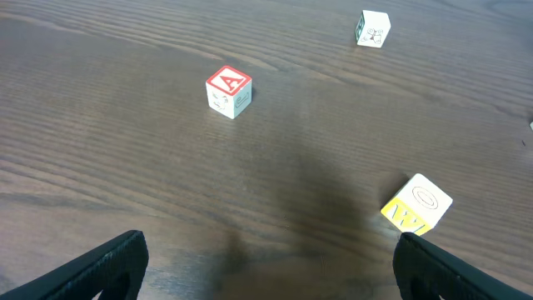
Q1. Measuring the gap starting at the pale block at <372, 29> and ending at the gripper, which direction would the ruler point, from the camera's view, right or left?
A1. left

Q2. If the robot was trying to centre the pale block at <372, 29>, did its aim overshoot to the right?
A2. no

